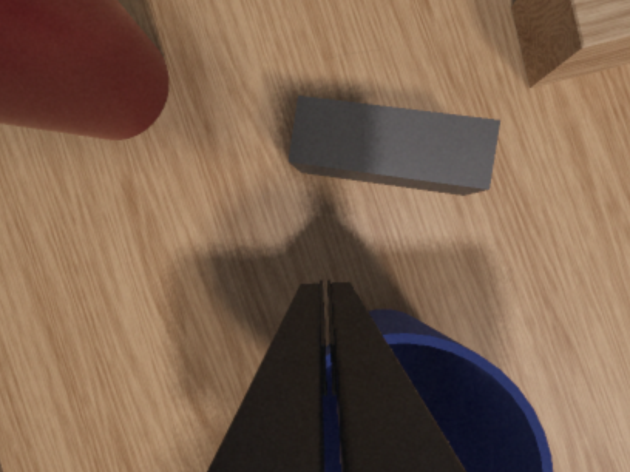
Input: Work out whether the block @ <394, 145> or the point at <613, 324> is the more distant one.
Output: The point at <613, 324>
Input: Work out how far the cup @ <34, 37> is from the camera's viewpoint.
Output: 4.5 inches
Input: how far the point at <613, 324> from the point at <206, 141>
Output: 9.2 inches
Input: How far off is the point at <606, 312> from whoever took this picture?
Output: 7.2 inches
